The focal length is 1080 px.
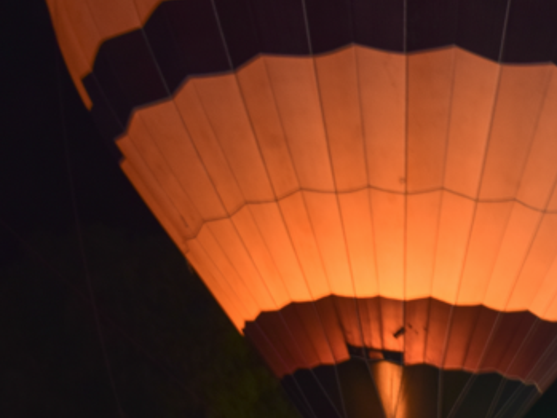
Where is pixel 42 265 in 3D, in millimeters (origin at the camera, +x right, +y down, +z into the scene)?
(-3952, 981, 19389)

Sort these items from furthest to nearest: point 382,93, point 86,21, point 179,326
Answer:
point 179,326
point 86,21
point 382,93

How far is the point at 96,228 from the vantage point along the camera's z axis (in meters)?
21.0

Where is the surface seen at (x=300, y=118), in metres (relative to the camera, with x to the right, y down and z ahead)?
(0.24, -0.91, 11.02)

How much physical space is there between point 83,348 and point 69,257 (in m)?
2.17

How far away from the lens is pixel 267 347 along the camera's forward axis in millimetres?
12423

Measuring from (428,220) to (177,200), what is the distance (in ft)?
10.3

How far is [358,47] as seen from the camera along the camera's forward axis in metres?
10.6

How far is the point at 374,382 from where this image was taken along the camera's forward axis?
37.1 feet

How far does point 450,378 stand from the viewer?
11.3m

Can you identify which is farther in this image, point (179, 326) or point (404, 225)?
point (179, 326)

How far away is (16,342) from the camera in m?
18.3

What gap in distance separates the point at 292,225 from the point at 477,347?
2355 millimetres

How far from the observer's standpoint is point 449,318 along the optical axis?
11231 millimetres

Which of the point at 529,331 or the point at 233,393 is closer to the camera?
the point at 529,331

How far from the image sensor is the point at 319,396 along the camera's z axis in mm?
11814

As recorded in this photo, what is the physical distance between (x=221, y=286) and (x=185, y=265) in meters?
7.48

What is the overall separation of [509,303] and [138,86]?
15.4 ft

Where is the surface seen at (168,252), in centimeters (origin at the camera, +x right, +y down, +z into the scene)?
(-195, 81, 2027)

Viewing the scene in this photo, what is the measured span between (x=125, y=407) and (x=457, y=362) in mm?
8011

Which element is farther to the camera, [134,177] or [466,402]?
[134,177]

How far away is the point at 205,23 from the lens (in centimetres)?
1132

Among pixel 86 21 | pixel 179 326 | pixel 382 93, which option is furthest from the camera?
pixel 179 326
